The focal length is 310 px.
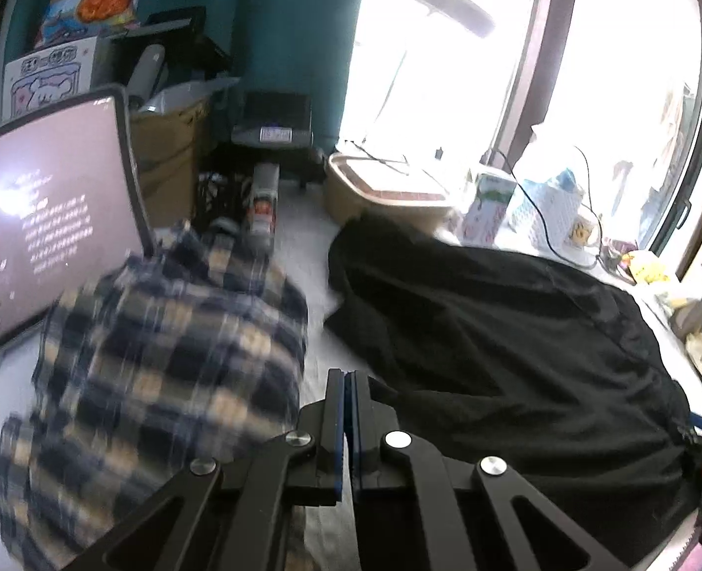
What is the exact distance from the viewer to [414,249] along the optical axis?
11.59 inches

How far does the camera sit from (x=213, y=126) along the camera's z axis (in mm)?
280

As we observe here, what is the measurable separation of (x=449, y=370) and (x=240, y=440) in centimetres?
15.0

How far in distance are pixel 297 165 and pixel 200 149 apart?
107 millimetres

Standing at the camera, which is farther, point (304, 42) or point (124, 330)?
point (304, 42)

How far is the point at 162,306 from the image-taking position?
0.141 m

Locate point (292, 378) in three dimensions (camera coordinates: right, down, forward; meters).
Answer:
(-0.031, 0.049, 0.152)

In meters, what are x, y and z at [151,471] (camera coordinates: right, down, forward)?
(-0.082, 0.075, 0.086)

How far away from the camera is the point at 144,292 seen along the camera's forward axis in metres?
0.144

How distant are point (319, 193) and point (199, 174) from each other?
0.601 ft

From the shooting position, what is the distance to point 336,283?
0.261 m

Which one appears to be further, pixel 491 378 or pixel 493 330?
pixel 493 330

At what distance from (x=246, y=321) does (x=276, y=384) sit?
0.037 m

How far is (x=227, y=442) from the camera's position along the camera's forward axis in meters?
0.108

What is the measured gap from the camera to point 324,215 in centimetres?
37.0

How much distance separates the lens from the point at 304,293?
254mm

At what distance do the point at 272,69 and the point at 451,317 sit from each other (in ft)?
1.130

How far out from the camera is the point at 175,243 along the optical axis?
18.9 centimetres

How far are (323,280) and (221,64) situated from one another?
0.329 meters

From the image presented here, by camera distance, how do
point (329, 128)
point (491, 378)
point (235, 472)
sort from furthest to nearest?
1. point (329, 128)
2. point (491, 378)
3. point (235, 472)

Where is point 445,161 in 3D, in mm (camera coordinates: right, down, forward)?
(146, -192, 426)

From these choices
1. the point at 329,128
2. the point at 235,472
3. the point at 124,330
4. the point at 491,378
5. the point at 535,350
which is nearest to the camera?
the point at 235,472
